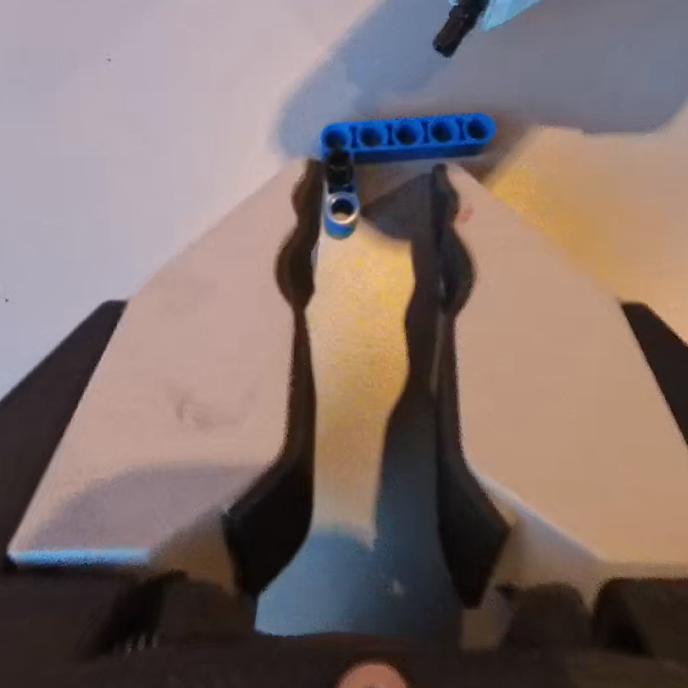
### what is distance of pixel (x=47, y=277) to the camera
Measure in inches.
Somewhere near 6.0 in.

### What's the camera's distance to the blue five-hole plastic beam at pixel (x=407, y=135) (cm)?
15.0 cm.

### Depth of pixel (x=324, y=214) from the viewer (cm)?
Estimated at 14.6 cm.

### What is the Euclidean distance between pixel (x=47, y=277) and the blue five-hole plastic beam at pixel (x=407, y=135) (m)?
That's roughly 0.085 m.

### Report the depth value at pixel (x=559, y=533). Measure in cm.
It's about 6.8 cm away.

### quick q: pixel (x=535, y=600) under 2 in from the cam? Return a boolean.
false

